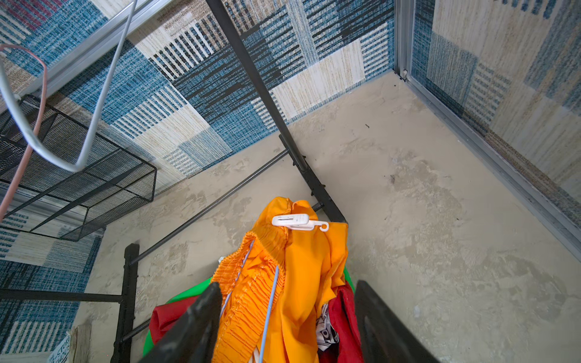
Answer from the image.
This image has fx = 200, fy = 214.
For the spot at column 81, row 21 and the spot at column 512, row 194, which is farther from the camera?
The spot at column 81, row 21.
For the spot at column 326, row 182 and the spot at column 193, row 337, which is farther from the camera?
The spot at column 326, row 182.
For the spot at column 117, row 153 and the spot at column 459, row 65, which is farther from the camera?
The spot at column 117, row 153.
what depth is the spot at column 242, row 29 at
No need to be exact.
457 mm.
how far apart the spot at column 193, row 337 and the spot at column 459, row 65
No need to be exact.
566 mm.
